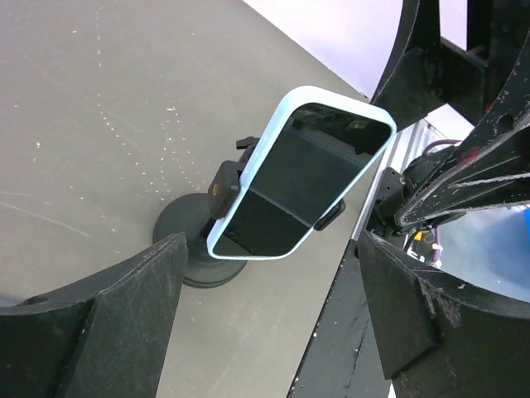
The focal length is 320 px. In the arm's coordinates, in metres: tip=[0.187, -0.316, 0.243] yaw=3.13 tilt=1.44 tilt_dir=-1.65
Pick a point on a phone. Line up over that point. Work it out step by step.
Phone: pixel (323, 138)
Spot straight below the gripper: (185, 326)
Offset right in the image ≈ 0.025 m
Offset up in the image ≈ 0.060 m
Image right, in the arm's axes = (cos(yaw), sin(yaw)) = (cos(3.13), sin(3.13)) = (-1.000, 0.012)
Image up, in the arm's axes = (-sin(yaw), cos(yaw)) = (-0.012, -1.000)
Move = offset right · image right + offset up · image up = 0.025 · (-1.000, 0.012) + 0.060 · (-0.012, -1.000) = (-0.026, -0.060) m
Goal = tip + move = (0.187, -0.316) + (-0.026, -0.060) = (0.161, -0.376) m
Distance to move = √((-0.026)² + (-0.060)²) = 0.065 m
Lined up before the move (within 0.02 m)? 0.065 ≥ 0.02, so no
